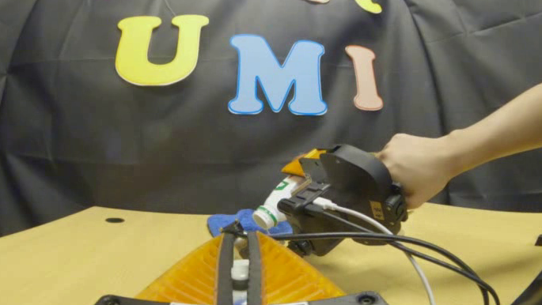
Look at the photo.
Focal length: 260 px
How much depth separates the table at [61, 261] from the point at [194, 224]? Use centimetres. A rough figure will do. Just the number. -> 40
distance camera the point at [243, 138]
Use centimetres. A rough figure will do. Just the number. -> 85
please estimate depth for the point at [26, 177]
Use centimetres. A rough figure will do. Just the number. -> 61
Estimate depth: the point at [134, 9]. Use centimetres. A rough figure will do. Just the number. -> 75
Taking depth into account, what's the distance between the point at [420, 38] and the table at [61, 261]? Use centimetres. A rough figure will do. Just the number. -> 162
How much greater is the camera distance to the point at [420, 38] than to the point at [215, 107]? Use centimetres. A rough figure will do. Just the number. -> 20
